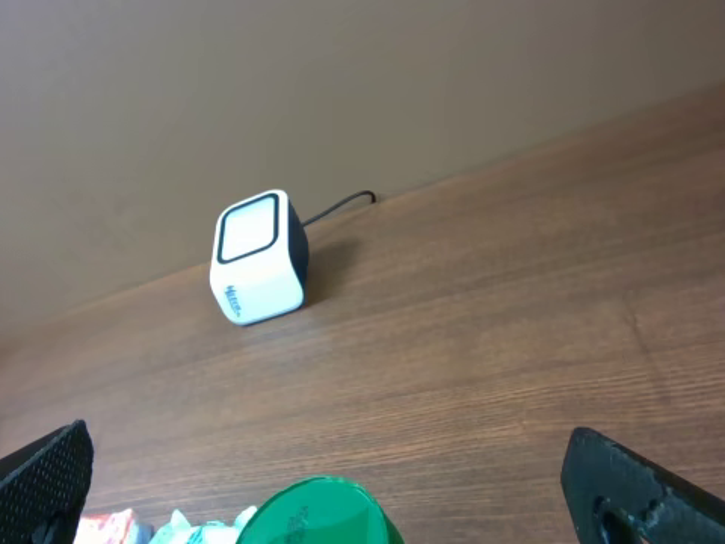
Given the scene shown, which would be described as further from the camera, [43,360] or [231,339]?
[43,360]

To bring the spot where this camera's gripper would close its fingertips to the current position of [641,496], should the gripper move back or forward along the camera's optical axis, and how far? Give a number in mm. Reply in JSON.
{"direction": "back", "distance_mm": 19}

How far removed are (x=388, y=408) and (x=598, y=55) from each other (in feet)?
1.385

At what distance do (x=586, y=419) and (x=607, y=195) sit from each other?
0.237m

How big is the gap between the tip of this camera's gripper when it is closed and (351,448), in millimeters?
234

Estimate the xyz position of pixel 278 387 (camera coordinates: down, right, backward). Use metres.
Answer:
(0.094, -0.068, -0.394)

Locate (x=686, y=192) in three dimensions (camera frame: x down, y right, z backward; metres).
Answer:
(-0.062, 0.252, -0.398)

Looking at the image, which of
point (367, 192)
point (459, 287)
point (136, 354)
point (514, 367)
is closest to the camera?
point (514, 367)

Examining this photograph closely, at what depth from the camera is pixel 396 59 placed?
1.725ft

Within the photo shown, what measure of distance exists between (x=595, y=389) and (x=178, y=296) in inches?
19.90

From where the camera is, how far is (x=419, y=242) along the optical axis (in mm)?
498

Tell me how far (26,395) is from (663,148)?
74.0 cm

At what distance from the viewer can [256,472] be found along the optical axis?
32.8 centimetres

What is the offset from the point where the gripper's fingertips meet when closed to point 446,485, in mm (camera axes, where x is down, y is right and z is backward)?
(82, 52, -175)

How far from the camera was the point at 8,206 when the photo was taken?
2.175 ft

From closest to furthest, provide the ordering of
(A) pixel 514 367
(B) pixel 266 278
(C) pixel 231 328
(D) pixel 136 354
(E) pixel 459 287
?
(A) pixel 514 367, (E) pixel 459 287, (B) pixel 266 278, (C) pixel 231 328, (D) pixel 136 354

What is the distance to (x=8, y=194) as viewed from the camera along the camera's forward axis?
25.66 inches

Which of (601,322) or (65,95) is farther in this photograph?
(65,95)

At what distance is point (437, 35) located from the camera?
510 mm

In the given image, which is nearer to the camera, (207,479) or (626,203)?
(207,479)

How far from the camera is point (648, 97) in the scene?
0.531 meters

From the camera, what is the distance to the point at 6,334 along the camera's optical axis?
78.8 cm

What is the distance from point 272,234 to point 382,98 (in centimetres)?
20.4

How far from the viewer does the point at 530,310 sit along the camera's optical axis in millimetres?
357

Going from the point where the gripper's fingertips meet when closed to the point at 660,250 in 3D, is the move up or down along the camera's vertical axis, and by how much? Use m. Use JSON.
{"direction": "up", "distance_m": 0.050}

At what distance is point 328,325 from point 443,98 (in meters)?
0.287

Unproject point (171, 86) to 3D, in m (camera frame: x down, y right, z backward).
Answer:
(-0.217, -0.224, -0.557)
